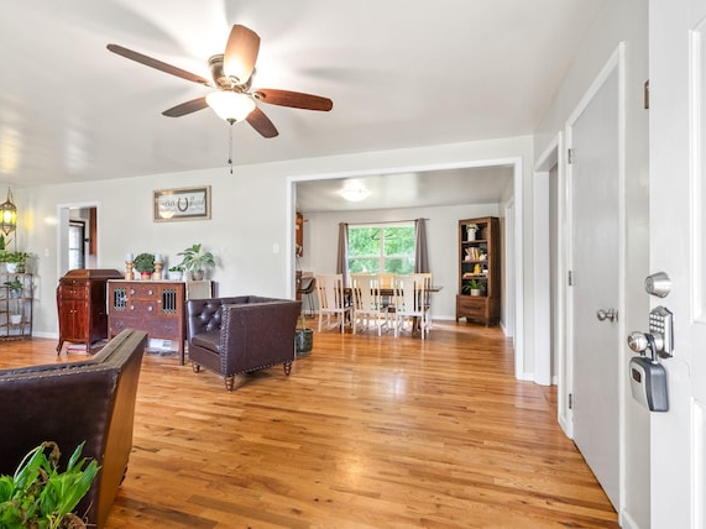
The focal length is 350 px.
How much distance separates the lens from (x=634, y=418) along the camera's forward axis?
4.39 feet

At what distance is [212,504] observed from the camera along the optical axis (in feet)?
5.24

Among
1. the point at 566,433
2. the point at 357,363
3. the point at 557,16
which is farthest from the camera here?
the point at 357,363

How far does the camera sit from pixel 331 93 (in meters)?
2.60

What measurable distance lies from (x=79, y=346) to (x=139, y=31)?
4.50 m

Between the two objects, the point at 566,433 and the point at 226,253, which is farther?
the point at 226,253

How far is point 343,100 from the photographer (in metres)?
2.71

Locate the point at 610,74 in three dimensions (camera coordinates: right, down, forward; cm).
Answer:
(118, -87, 157)

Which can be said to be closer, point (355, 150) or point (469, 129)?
point (469, 129)

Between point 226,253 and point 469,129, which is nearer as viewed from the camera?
point 469,129

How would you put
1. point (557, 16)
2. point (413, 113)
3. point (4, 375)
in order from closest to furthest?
1. point (4, 375)
2. point (557, 16)
3. point (413, 113)

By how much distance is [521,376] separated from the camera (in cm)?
328

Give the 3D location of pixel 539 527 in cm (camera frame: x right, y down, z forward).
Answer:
(77, 108, 143)

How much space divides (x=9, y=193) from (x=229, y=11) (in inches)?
234

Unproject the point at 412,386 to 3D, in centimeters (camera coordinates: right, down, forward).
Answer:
(53, 108, 311)

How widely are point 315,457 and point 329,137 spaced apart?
9.17 ft

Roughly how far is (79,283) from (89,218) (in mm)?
2903

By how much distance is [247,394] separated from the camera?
2.93m

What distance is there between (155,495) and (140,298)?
3.12 metres

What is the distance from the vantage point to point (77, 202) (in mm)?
5330

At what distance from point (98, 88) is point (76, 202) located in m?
3.66

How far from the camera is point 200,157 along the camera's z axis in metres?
4.15

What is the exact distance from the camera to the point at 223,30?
6.20 feet
